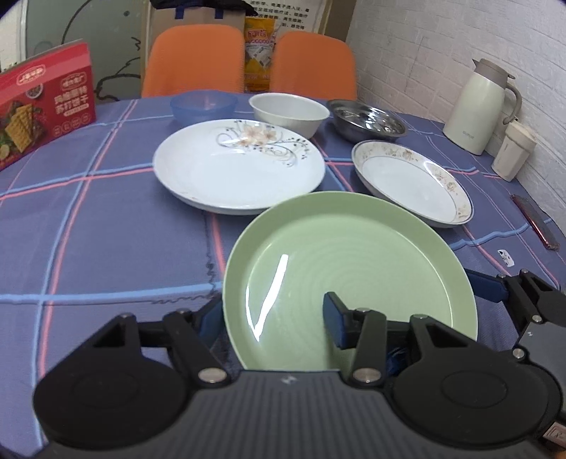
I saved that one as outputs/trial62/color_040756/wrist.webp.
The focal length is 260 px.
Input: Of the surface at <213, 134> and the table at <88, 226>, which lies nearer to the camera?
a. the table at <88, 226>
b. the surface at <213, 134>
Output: a
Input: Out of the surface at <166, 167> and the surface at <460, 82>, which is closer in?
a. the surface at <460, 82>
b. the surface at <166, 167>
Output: b
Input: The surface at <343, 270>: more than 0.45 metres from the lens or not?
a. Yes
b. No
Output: b
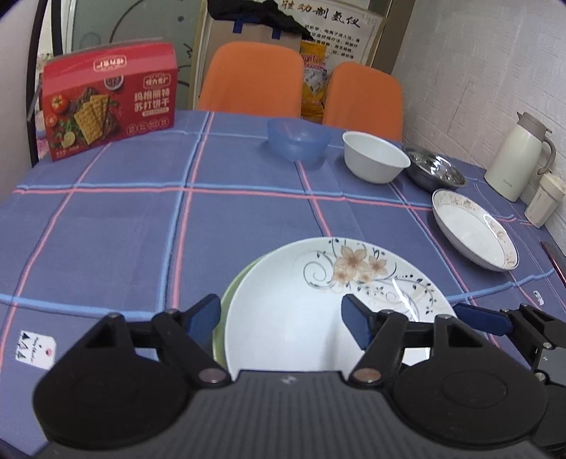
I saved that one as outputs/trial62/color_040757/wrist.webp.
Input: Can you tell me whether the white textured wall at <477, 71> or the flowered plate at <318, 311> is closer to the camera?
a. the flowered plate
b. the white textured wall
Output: a
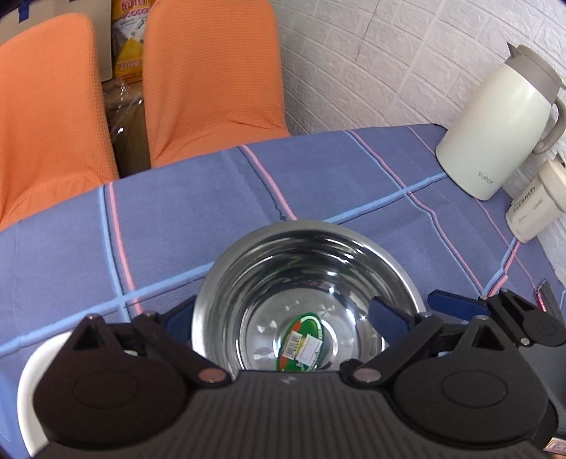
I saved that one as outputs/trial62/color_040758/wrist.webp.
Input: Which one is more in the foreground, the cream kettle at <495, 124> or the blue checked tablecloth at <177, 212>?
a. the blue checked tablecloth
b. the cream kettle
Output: a
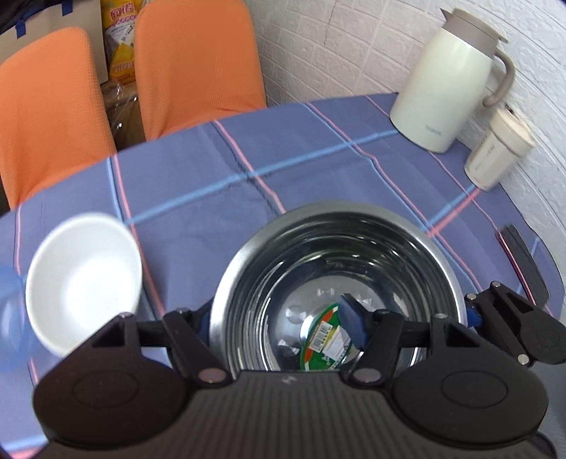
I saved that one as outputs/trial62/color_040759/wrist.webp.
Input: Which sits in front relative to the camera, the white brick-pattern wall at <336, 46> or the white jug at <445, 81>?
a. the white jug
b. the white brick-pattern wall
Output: a
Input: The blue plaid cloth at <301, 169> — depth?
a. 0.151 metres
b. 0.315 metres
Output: b
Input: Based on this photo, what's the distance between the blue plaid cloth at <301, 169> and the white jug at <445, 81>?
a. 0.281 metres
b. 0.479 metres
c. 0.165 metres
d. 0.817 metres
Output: a
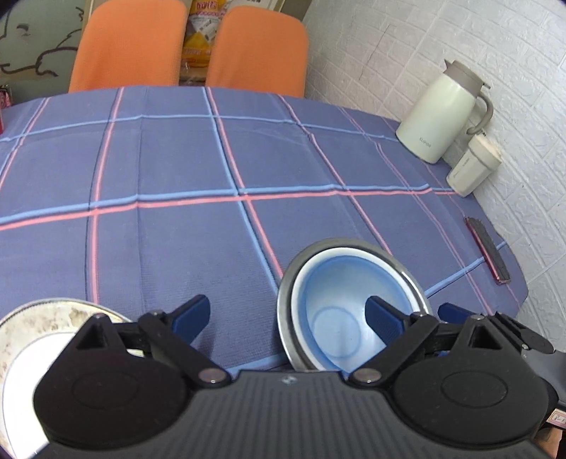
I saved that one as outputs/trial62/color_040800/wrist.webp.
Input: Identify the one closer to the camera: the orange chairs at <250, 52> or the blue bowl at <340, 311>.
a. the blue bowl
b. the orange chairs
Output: a
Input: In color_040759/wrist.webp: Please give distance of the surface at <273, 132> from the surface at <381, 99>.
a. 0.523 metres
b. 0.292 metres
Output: b
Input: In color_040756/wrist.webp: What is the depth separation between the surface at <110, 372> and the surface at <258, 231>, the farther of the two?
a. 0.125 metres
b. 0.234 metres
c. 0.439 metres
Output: a
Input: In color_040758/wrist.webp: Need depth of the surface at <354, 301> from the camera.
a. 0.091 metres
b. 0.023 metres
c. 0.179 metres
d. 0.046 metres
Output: c
